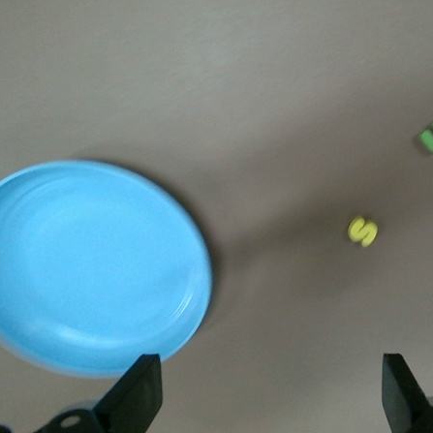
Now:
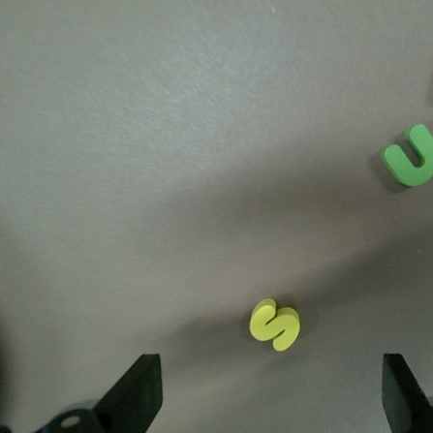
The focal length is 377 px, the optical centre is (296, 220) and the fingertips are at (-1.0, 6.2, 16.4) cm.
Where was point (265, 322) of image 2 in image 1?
[357, 231]
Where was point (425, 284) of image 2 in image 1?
out of view
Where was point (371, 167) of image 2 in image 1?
[413, 143]
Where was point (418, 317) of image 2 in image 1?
out of view
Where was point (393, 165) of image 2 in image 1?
[426, 141]
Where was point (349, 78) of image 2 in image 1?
[402, 95]
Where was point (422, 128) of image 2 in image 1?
out of view
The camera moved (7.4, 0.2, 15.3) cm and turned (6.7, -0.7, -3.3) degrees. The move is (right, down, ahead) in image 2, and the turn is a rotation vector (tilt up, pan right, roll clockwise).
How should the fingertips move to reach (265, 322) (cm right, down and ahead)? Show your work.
In image 1: (357, 231)
Lens distortion: small
Corrected for the turn = (357, 231) rotated by (-6.7, 0.7, 3.3) degrees = (360, 279)
Disparity in x = 360 - 265 = 95 px
Pixels from centre = 360 - 296 = 64 px
Depth = (focal length × move right - pixels from centre × move ahead) / disparity = (377 × 7.4 - 64 × 15.3) / 95 = (2789.8 - 979.2) / 95 = 1810.6 / 95 = 19.1 cm
Right of the camera = (x - centre x) × depth / focal length = (265 - 296) × 19.1 / 377 = -1.6 cm
Down from the camera = (y - centre y) × depth / focal length = (322 - 220) × 19.1 / 377 = 5.2 cm
Offset = (right, down, depth) - fingertips = (-1.6, 5.2, 19.1) - (-1.0, 6.2, 16.4) = (-0.6, -1.0, 2.7) cm
Would closing now pinch that exact spot? no
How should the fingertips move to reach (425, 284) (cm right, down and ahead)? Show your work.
In image 1: out of view, so can't triangulate
Depth ≈ 19.0 cm
Right of the camera = (x - centre x) × depth / focal length = (425 - 296) × 19.0 / 377 = 6.5 cm
Down from the camera = (y - centre y) × depth / focal length = (284 - 220) × 19.0 / 377 = 3.2 cm
Offset = (right, down, depth) - fingertips = (6.5, 3.2, 19.0) - (-1.0, 6.2, 16.4) = (7.5, -3.0, 2.6) cm
Would closing now pinch that exact spot? no
